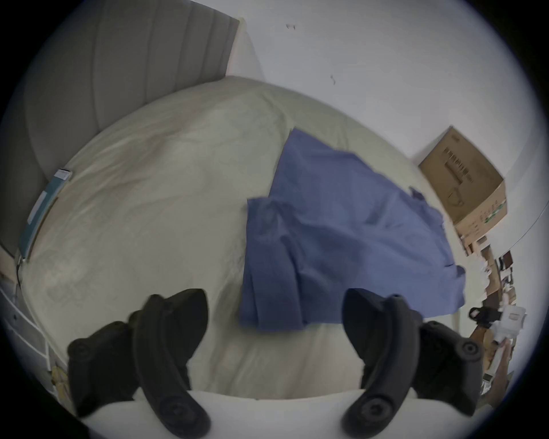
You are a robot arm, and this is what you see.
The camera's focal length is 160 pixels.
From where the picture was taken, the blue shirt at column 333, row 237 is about 188mm away.
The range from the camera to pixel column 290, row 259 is 156mm.
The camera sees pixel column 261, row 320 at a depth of 113mm.
